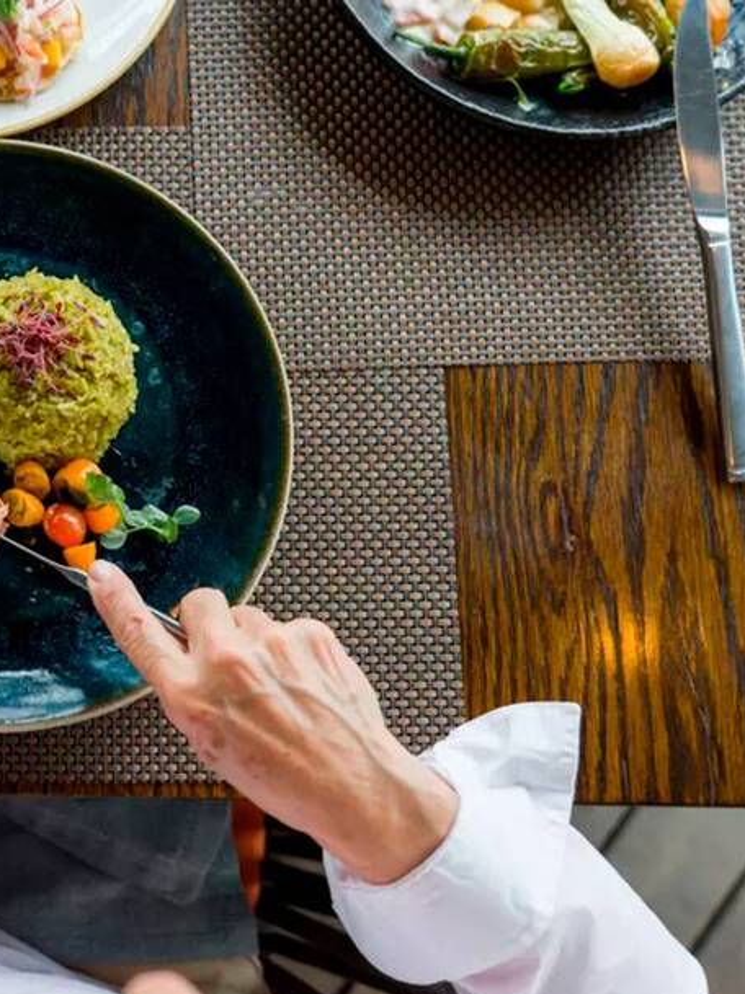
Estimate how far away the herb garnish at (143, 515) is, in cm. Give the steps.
Opposite edges: (86, 479), (198, 521)
Physical size ≈ 5.6 cm
Size in pixels = √((198 − 86)² + (521 − 479)²) = 120 px
Focal length ≈ 2280 px
Distance from the camera = focal length × physical size ÷ size in pixels = 2280 × 5.6 ÷ 120 = 106.4 cm
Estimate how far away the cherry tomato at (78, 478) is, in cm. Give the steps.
Opposite edges: (84, 458), (66, 496)
Physical size ≈ 2.0 cm
Size in pixels = √((84 − 66)² + (496 − 458)²) = 42 px
Distance from the camera = focal length × physical size ÷ size in pixels = 2280 × 2.0 ÷ 42 = 108.6 cm
